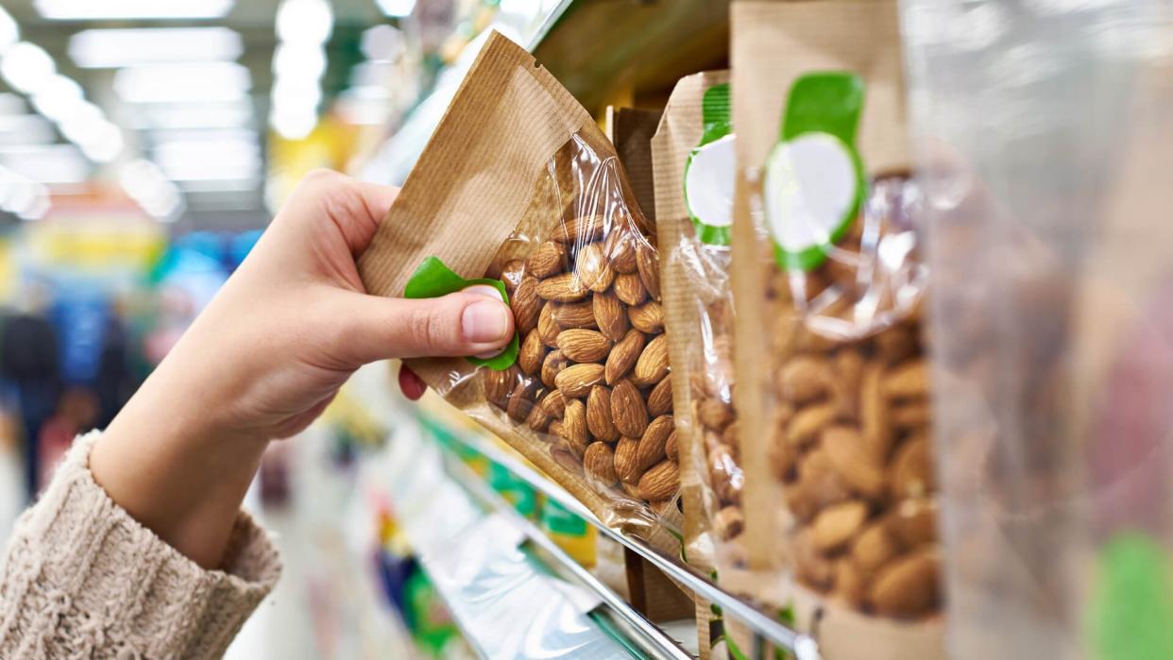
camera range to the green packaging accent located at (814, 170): 11.9 in
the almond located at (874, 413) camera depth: 11.5 in
